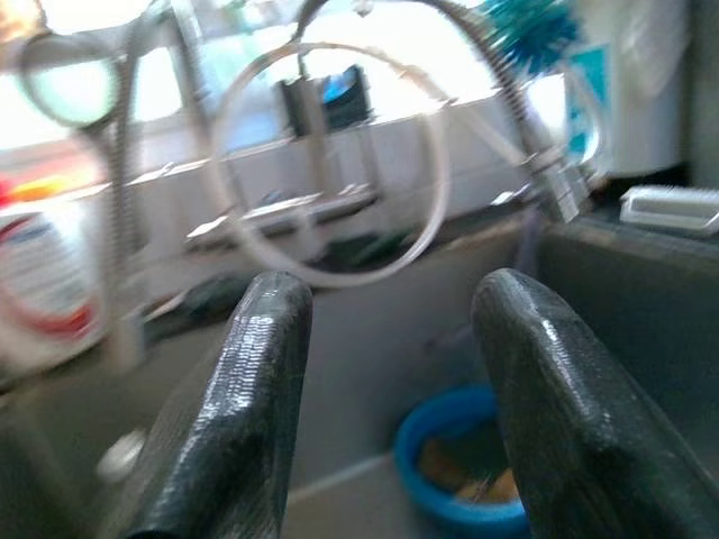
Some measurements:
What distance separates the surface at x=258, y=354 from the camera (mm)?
65mm
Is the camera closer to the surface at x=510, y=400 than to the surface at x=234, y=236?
yes
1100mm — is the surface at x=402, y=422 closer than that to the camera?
yes
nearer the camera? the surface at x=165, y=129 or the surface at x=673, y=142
the surface at x=673, y=142
